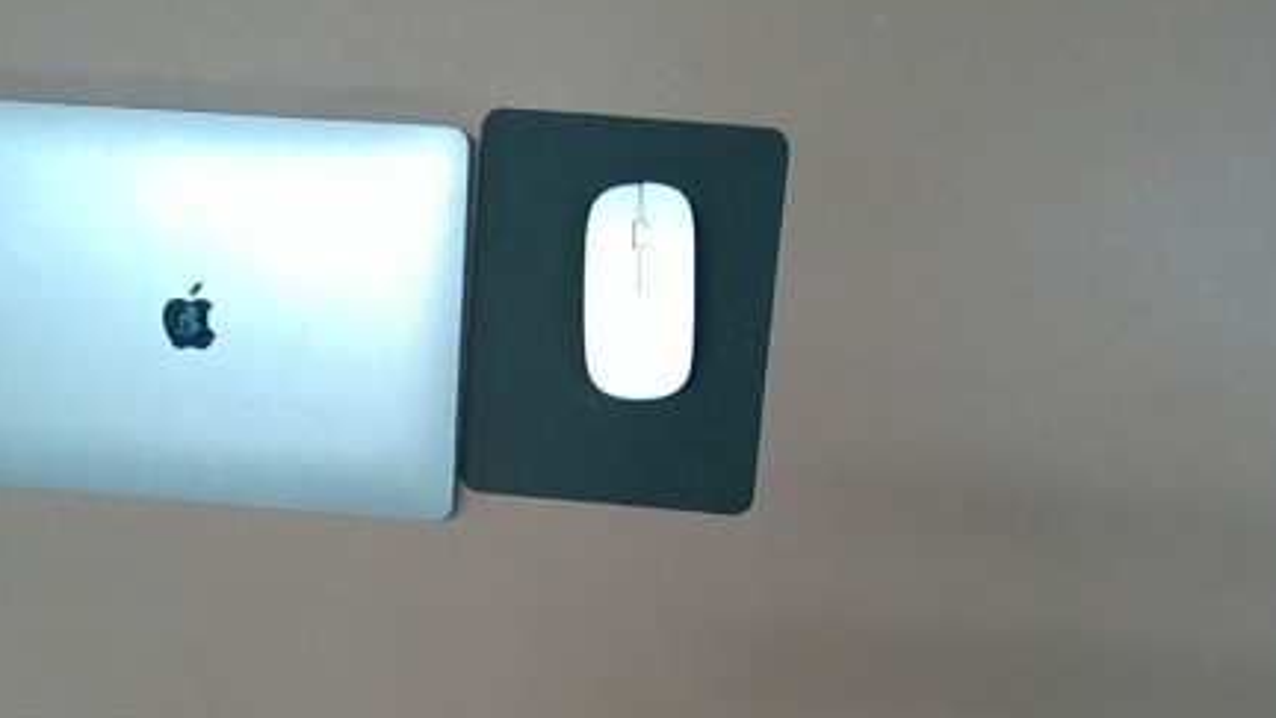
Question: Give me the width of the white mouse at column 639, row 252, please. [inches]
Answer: 2.3 in

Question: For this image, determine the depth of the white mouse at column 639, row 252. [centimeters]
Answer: 60.4 cm

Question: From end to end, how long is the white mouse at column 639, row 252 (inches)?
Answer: 4.5 in

